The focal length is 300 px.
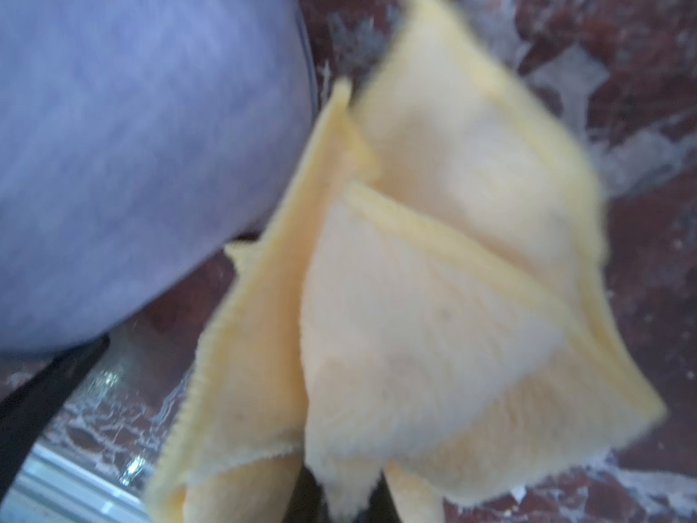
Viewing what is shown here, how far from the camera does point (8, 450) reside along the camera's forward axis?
0.293 ft

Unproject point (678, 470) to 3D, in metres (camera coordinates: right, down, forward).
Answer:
(0.117, 0.069, 0.111)

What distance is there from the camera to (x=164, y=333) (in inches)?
5.17

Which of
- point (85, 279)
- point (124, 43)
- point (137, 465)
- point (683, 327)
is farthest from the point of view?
point (137, 465)

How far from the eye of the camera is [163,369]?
5.51 inches

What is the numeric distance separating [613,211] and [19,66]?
128 mm

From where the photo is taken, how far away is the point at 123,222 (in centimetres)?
5.8

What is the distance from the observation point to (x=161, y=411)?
0.153 m

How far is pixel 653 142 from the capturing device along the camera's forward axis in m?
0.077

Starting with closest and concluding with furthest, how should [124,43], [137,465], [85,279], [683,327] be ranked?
[124,43], [85,279], [683,327], [137,465]

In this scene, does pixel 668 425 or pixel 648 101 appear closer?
pixel 648 101

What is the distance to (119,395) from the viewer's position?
0.505ft

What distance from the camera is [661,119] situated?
0.075 meters

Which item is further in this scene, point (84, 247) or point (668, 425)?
point (668, 425)

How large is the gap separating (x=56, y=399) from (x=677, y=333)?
0.644 ft

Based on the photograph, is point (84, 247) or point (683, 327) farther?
point (683, 327)

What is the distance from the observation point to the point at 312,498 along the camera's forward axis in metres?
0.061

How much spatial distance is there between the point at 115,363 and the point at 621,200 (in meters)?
0.206

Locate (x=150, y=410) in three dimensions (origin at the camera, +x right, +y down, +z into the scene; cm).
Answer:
(-10.2, 7.2, 15.4)

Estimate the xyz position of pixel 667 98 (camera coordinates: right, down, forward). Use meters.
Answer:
(0.074, -0.035, 0.073)

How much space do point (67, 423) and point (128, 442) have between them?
41 mm

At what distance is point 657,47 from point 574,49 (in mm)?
16

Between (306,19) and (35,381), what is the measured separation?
0.134m
